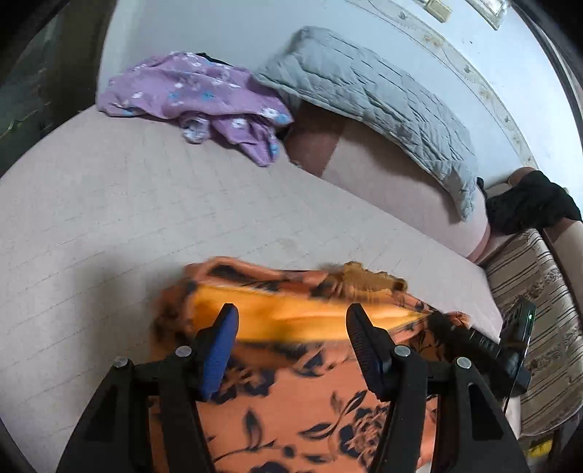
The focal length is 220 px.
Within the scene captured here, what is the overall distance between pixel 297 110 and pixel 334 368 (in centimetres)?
51.6

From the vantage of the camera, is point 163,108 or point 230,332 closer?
point 230,332

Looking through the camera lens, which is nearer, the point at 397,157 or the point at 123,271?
the point at 123,271

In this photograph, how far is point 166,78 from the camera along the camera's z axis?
1.007 feet

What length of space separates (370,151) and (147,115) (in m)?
0.491

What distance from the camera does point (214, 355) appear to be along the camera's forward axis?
0.078m

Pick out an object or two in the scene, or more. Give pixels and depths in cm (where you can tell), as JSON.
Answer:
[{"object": "black cloth", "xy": [528, 204]}, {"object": "grey quilted blanket", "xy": [372, 95], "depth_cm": 32.3}, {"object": "purple flowered garment", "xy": [197, 102], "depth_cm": 29.7}, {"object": "striped cover", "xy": [539, 309]}]

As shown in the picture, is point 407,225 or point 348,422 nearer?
point 348,422

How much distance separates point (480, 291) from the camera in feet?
1.804

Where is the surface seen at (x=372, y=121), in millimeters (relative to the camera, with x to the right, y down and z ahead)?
(158, -249, 361)

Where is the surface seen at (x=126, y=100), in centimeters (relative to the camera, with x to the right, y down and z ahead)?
(-32.2, -29.2, 27.3)

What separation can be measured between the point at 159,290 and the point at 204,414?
0.126 m

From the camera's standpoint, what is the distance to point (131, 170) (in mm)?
249

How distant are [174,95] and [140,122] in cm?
8.5

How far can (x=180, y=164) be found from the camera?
296 millimetres

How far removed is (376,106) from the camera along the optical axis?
338 millimetres

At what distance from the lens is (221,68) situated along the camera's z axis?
0.324 meters

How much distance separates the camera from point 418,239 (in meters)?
0.517
